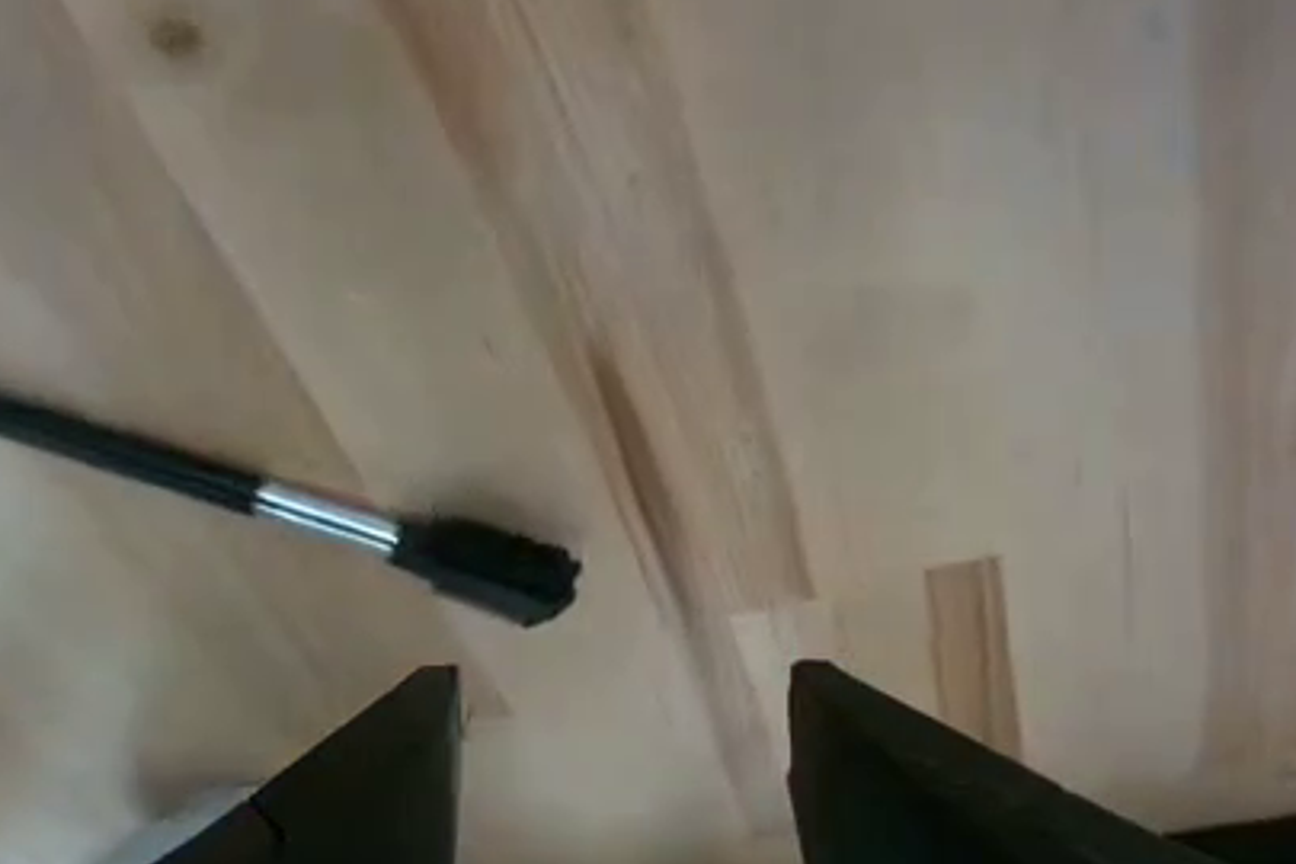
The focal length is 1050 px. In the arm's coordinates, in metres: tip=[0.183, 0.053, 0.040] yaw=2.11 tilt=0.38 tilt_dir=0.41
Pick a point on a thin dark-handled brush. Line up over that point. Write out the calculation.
Thin dark-handled brush: at (507, 571)
Spot straight below the gripper: (639, 431)
Error right in the image ~ -0.018 m
Error up in the image ~ -0.020 m
Image right, in the arm's axes = (cos(yaw), sin(yaw)) = (cos(2.11), sin(2.11)) = (-0.513, 0.858)
Image up, in the arm's axes = (-sin(yaw), cos(yaw)) = (-0.858, -0.513)
Move = error right * image right + error up * image up = -0.018 * (-0.513, 0.858) + (-0.020) * (-0.858, -0.513) = (0.026, -0.005) m
Goal = tip + move = (0.183, 0.053) + (0.026, -0.005) = (0.209, 0.048) m
Length of the move = sqrt(0.026**2 + (-0.005)**2) = 0.026 m
Already lined up (within 0.02 m)? 0.026 >= 0.02, so no
